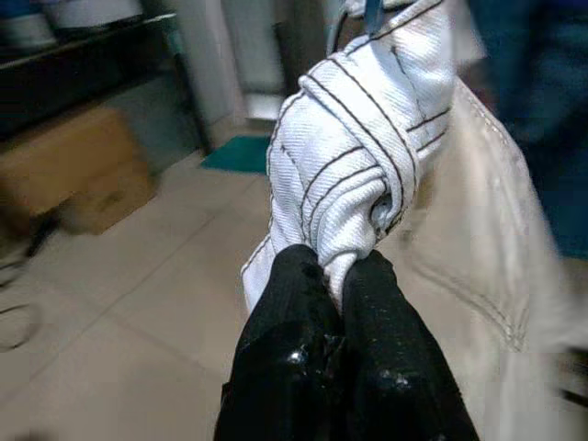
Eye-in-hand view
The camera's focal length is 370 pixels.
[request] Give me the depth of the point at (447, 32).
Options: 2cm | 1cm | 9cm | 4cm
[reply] 9cm
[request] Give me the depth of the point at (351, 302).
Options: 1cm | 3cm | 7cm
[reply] 7cm
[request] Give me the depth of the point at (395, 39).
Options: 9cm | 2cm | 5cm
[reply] 9cm
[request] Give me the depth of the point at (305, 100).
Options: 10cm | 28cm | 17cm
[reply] 10cm
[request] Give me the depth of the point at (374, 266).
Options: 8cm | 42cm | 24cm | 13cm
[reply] 8cm
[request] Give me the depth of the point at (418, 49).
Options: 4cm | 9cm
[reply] 9cm
